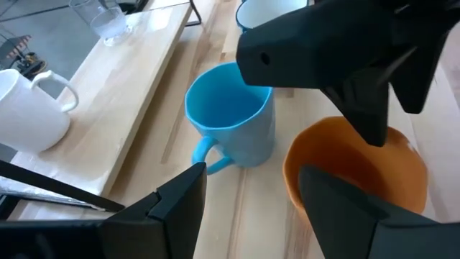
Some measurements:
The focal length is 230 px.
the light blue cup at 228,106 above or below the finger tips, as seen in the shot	above
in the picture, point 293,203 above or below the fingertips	below
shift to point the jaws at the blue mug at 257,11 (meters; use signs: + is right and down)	(+0.02, -0.10)
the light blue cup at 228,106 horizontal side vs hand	left
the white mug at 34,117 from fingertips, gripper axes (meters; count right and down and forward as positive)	(-0.26, +0.03, +0.19)
